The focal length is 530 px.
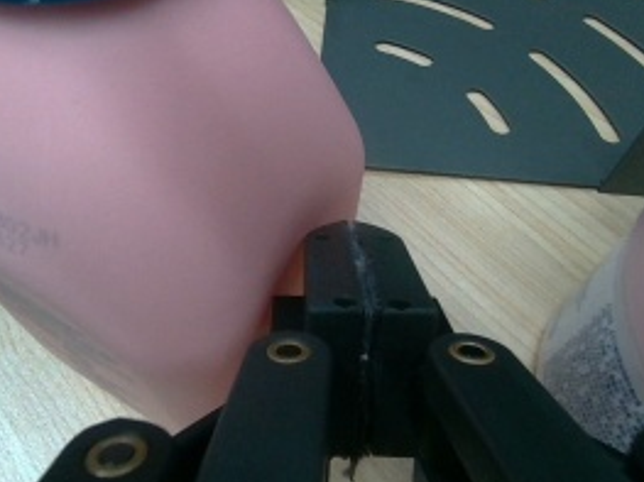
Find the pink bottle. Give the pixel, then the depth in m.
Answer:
(131, 182), 0.088 m

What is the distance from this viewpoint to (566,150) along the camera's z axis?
0.200 metres

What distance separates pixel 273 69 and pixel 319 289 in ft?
0.122

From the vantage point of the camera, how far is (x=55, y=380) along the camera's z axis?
0.144 m

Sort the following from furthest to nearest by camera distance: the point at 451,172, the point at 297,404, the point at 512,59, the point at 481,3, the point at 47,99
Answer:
the point at 481,3 → the point at 512,59 → the point at 451,172 → the point at 47,99 → the point at 297,404

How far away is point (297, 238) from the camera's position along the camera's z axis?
0.103 m

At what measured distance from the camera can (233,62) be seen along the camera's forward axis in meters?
0.082

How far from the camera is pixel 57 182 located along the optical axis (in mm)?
88

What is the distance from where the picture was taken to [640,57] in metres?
0.235

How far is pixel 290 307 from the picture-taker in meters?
0.094

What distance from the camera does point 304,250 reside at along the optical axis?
0.323 feet

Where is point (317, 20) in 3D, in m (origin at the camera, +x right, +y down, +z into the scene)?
(-0.003, -0.100, 0.241)

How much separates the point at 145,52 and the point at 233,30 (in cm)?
1.5

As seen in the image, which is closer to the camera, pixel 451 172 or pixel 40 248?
pixel 40 248

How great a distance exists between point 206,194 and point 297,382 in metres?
0.033

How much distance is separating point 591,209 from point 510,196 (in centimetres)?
2.7

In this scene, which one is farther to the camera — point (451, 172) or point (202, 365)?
point (451, 172)

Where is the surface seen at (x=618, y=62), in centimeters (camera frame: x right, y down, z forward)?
(12.5, -7.6, 23.2)
